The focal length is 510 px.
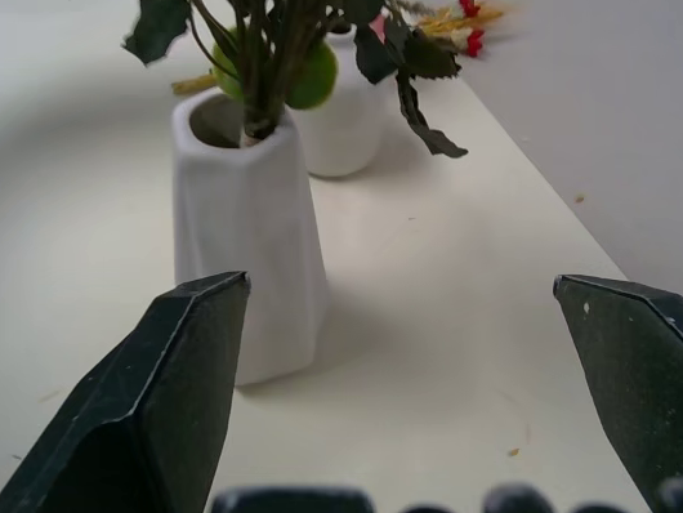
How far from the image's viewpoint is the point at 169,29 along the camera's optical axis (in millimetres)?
140

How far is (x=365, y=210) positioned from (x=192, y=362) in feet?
0.91

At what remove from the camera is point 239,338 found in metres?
0.10

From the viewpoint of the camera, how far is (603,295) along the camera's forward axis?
8.4 centimetres

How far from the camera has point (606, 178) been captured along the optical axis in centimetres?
38.4

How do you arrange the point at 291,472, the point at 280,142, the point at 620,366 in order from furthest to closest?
1. the point at 291,472
2. the point at 280,142
3. the point at 620,366

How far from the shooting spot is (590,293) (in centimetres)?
8.9

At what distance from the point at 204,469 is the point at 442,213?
11.55 inches

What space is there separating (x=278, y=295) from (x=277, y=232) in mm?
36

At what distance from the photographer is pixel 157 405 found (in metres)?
0.06

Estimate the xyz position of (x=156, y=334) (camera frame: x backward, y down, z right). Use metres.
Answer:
(-0.070, 0.010, -0.025)

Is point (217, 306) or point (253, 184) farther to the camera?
point (253, 184)

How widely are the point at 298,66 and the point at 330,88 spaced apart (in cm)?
1.4

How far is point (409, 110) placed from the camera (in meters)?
0.16

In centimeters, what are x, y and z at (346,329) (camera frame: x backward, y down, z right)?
(-28.9, 4.1, 0.3)

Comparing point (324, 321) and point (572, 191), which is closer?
point (324, 321)

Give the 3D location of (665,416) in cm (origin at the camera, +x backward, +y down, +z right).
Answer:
(-6.9, 2.2, 4.5)

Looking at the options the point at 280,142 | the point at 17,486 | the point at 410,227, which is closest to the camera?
the point at 17,486

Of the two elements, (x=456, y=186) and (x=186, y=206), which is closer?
(x=186, y=206)

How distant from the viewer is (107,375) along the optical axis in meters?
0.06

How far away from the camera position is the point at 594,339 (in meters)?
0.09

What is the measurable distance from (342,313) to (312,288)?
2.32 inches

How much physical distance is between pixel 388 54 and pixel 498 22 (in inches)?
16.15
